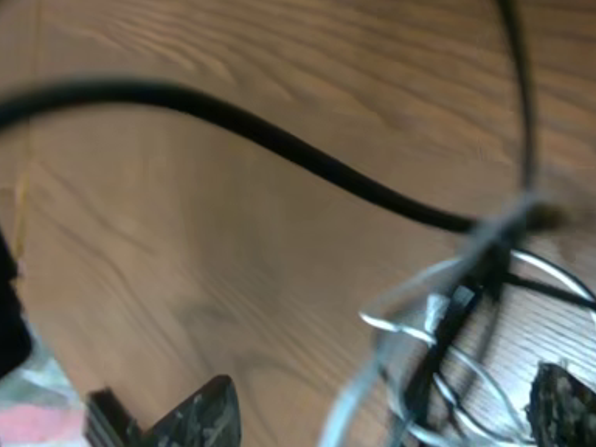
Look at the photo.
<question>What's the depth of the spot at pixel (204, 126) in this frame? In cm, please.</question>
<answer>Depth: 45.1 cm.</answer>
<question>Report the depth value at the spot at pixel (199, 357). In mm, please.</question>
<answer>I'd say 469 mm.</answer>
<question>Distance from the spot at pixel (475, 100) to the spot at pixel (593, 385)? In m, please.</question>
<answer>Around 0.150 m, point to point.</answer>
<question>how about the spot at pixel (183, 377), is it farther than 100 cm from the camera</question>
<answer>No</answer>
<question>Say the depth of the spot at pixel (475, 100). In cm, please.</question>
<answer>I'd estimate 25.1 cm.</answer>
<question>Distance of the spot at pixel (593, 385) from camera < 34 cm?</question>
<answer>Yes</answer>
